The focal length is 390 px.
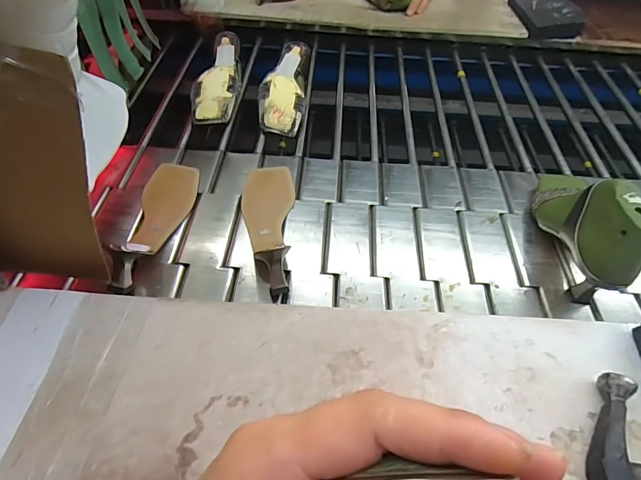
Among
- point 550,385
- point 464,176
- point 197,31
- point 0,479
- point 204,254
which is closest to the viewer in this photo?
point 0,479

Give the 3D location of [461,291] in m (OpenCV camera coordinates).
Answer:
(0.177, 0.064, 0.490)

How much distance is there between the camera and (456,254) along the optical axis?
1.722 ft

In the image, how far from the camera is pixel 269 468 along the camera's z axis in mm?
120

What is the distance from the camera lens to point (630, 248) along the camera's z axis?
15.93 inches

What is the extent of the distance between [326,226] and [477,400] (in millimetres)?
286

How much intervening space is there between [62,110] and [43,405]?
0.25 m

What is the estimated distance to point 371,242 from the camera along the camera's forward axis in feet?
1.75

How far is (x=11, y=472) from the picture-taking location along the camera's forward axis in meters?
0.30

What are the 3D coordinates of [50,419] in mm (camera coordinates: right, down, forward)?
(-228, 151, 329)

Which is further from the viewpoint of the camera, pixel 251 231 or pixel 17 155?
pixel 251 231

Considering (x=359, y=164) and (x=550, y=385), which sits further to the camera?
(x=359, y=164)

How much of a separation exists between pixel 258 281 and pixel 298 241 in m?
0.07

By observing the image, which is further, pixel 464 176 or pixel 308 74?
pixel 308 74

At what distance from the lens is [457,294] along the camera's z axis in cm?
48.7

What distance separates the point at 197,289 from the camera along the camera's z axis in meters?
0.48

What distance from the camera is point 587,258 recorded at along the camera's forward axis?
0.44m

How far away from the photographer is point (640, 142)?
28.35 inches

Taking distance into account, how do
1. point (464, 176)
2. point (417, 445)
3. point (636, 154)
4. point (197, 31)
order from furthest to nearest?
point (197, 31) → point (636, 154) → point (464, 176) → point (417, 445)

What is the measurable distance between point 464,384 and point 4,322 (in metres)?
0.45

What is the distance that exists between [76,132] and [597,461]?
50.0 cm

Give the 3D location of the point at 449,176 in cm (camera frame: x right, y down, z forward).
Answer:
(20.5, -10.1, 62.1)

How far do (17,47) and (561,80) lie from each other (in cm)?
94.9
